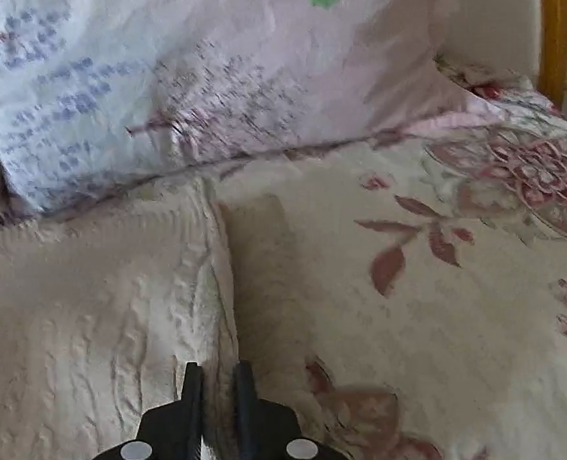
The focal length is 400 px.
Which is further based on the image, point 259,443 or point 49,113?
point 49,113

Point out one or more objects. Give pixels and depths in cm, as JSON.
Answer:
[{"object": "folded sleeve", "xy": [271, 275], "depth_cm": 22.7}, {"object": "pillows", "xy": [193, 18], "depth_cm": 23.9}]

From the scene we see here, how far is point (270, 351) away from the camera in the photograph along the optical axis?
191mm

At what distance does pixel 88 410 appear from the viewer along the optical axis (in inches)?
6.27

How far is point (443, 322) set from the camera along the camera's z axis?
188 mm

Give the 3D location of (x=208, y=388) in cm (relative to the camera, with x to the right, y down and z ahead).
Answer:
(-2.3, 5.0, 11.6)

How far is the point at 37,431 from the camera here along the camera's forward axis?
0.493 ft

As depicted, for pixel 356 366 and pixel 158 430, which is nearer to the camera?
pixel 158 430

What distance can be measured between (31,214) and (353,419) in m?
0.32

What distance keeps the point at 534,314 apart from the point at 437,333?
0.06m

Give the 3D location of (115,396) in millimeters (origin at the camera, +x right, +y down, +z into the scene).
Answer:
(-79, 79, 164)

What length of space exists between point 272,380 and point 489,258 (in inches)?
5.74

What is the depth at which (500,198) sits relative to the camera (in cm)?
25.4

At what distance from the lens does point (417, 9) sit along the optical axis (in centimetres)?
27.7

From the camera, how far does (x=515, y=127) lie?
0.32 metres

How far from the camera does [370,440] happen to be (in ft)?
0.49

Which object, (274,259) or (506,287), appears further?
(274,259)

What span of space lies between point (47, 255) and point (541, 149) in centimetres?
41.9
